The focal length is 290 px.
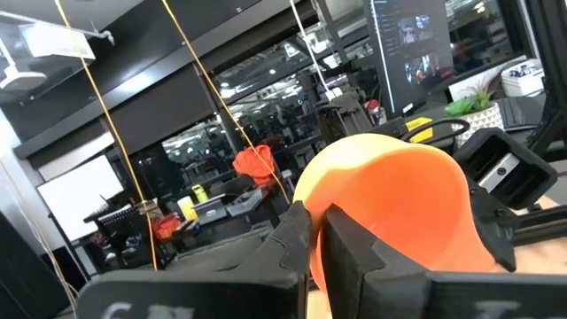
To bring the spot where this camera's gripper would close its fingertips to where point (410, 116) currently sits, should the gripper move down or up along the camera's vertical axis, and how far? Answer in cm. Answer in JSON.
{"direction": "up", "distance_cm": 17.2}

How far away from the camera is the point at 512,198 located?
0.740 feet

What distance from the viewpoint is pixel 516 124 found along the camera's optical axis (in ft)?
2.936

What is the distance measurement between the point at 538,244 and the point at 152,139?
150.69 inches

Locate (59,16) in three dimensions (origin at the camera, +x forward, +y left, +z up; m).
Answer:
(3.129, 2.492, 1.613)

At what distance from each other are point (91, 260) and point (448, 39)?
4.980m

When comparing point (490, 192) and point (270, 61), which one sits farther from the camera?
point (270, 61)

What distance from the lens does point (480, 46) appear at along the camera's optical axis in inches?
122.18

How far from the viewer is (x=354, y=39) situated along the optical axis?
3057mm

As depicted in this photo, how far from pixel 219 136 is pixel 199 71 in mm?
809

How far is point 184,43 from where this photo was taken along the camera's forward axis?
11.177 ft

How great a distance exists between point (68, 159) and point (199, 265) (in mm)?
2369

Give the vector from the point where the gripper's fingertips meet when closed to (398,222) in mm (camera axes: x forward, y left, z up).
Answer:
(29, -44, -10)

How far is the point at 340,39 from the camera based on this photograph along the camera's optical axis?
307.8 centimetres

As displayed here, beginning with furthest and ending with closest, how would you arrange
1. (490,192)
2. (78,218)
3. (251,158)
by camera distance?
(78,218) > (251,158) > (490,192)

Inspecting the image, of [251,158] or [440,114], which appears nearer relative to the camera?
[440,114]

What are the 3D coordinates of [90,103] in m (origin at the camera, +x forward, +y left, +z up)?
(3.723, 2.556, 0.778)

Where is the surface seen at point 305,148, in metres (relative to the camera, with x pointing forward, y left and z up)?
(3.436, -0.232, 0.169)

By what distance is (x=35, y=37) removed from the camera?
3.002 metres

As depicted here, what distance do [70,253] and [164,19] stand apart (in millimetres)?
3454

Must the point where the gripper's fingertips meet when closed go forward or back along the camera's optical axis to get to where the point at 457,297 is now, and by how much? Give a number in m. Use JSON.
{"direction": "back", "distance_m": 0.074}

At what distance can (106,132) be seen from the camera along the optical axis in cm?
378.7

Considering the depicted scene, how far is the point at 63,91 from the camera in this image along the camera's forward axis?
3.763 metres

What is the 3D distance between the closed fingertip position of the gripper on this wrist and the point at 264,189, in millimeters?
2344

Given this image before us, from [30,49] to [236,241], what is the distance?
125.51 inches

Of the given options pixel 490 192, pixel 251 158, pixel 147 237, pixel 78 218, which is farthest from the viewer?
pixel 78 218

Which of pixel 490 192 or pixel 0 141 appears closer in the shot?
pixel 490 192
